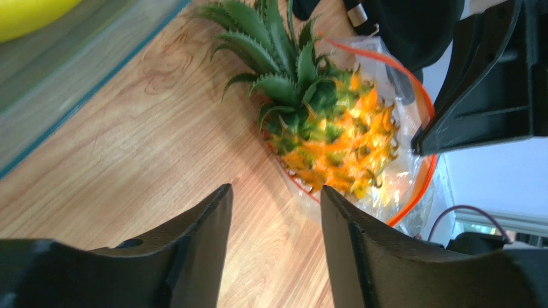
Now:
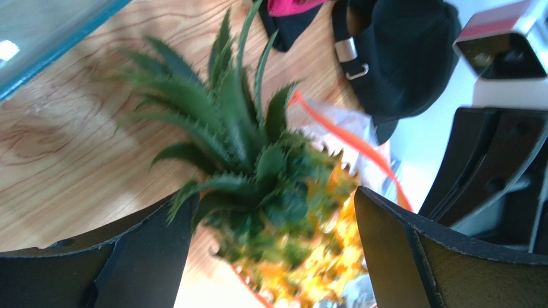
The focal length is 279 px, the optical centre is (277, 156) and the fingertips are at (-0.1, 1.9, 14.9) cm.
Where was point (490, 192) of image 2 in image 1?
[485, 65]
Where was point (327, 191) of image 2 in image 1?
[351, 89]
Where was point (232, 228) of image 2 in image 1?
[286, 123]
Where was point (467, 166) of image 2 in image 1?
[467, 57]
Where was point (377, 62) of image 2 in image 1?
[386, 20]
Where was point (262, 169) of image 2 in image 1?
[301, 75]
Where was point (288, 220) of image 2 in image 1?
[325, 108]
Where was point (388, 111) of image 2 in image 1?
[406, 60]
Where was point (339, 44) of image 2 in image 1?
[351, 12]
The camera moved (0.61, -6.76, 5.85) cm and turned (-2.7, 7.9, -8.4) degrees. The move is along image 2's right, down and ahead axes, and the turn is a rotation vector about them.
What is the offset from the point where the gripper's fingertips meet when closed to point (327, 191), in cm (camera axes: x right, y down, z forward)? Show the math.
Same point in image 1: (351, 89)
Lens distortion: small
With the camera's turn undone = (351, 89) rotated by (2.7, -7.9, 8.4) degrees = (321, 86)
Shift in y = 86 - 191 = -105 px
Pixels from centre = 86 - 156 = -70 px
Depth = (focal length * move down - pixels from centre * move ahead) / shift = (279 * (-6.76) - (-70) * 5.85) / (-105) = (-1886.04 - (-409.5)) / (-105) = -1476.54 / (-105) = 14.1 cm
Right of the camera = (x - centre x) * depth / focal length = (327 - 277) * 14.1 / 279 = 2.5 cm
Down from the camera = (y - centre y) * depth / focal length = (191 - 156) * 14.1 / 279 = 1.8 cm
Offset = (right, down, depth) - fingertips = (2.5, 1.8, 14.1) - (-0.1, 1.9, 14.9) = (2.6, -0.1, -0.8) cm
Is that point where the fingertips would close? maybe
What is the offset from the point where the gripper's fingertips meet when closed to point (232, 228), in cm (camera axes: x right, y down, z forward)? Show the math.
Same point in image 1: (286, 123)
Lens distortion: small
With the camera's turn undone = (286, 123) rotated by (2.7, -7.9, 8.4) degrees = (253, 108)
Shift in y = 108 - 228 = -120 px
Pixels from centre = 108 - 156 = -48 px
Depth = (focal length * move down - pixels from centre * move ahead) / shift = (279 * (-6.76) - (-48) * 5.85) / (-120) = (-1886.04 - (-280.8)) / (-120) = -1605.24 / (-120) = 13.4 cm
Right of the camera = (x - centre x) * depth / focal length = (232 - 277) * 13.4 / 279 = -2.2 cm
Down from the camera = (y - centre y) * depth / focal length = (228 - 156) * 13.4 / 279 = 3.5 cm
Offset = (right, down, depth) - fingertips = (-2.2, 3.5, 13.4) - (-0.1, 1.9, 14.9) = (-2.1, 1.6, -1.5) cm
Is that point where the fingertips would close? maybe
